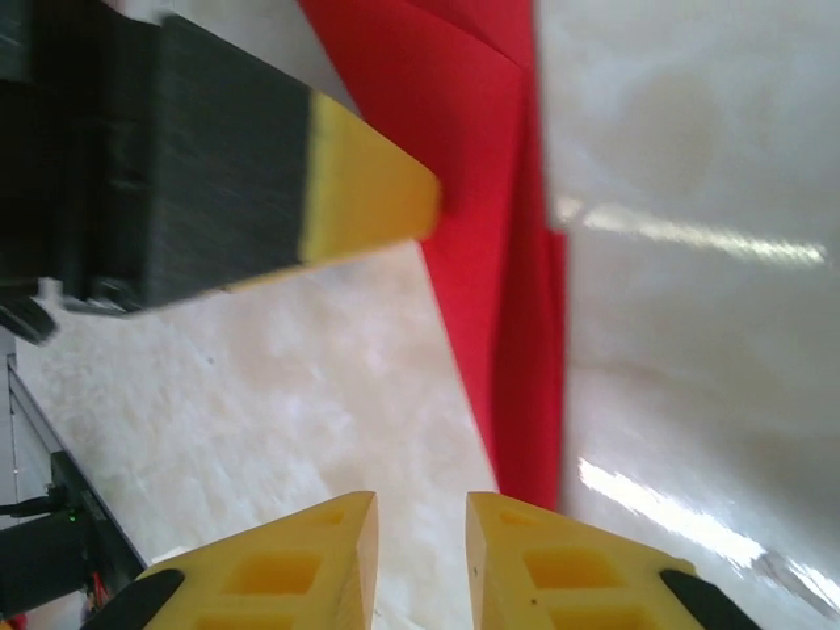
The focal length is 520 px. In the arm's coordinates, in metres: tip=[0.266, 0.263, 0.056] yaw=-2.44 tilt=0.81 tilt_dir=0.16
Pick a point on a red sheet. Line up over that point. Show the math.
Red sheet: at (439, 72)
Spot straight below the gripper: (544, 454)
Offset right in the image ≈ -0.030 m
Offset up in the image ≈ 0.099 m
Image right, in the arm's axes = (cos(yaw), sin(yaw)) = (cos(-2.44), sin(-2.44)) = (-0.764, -0.645)
Image up, in the arm's axes = (-sin(yaw), cos(yaw)) = (0.645, -0.764)
Move = offset right × image right + offset up × image up = -0.030 × (-0.764, -0.645) + 0.099 × (0.645, -0.764) = (0.087, -0.056) m
Target = tip + move = (0.266, 0.263) + (0.087, -0.056) = (0.353, 0.207) m
Distance to move = √(0.087² + (-0.056)²) = 0.103 m
Lined up before moving (within 0.02 m)? 0.103 ≥ 0.02, so no
